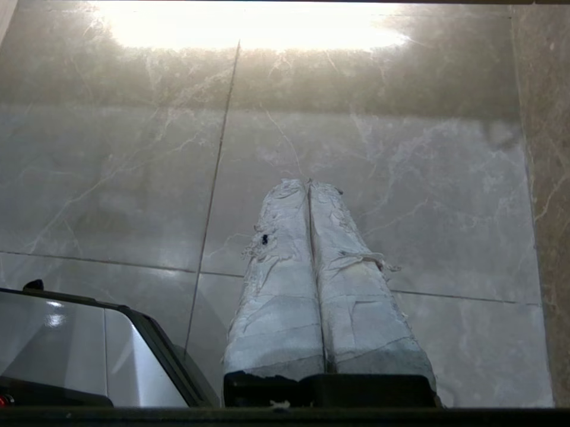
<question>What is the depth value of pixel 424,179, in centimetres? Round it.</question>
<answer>about 69 centimetres</answer>
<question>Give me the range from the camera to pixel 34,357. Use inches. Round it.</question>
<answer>about 15 inches</answer>
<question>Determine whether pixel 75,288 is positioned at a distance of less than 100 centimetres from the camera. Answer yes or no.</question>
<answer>yes</answer>
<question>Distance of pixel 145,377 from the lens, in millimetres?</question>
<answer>about 381 millimetres</answer>
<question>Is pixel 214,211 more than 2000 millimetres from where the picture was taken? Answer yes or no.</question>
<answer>no</answer>
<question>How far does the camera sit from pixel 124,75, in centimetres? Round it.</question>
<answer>about 80 centimetres</answer>
